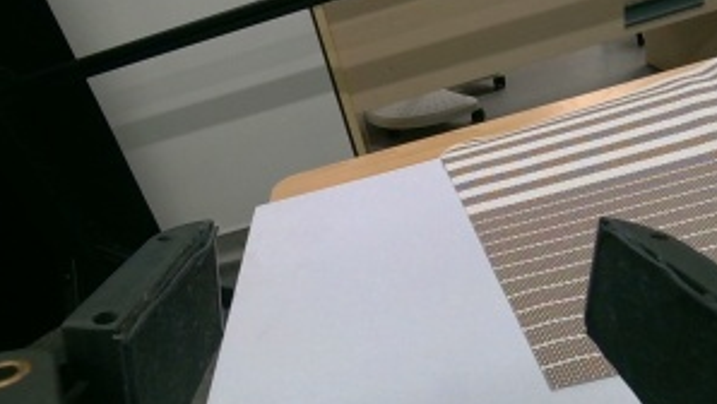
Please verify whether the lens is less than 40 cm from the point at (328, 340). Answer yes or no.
Yes.
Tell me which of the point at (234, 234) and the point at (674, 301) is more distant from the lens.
The point at (234, 234).
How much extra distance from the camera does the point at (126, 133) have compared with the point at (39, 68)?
About 28.3 cm.
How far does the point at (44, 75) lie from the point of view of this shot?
About 106.4 cm.
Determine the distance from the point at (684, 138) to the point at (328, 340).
About 28.2 cm.
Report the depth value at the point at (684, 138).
About 36.5 cm.
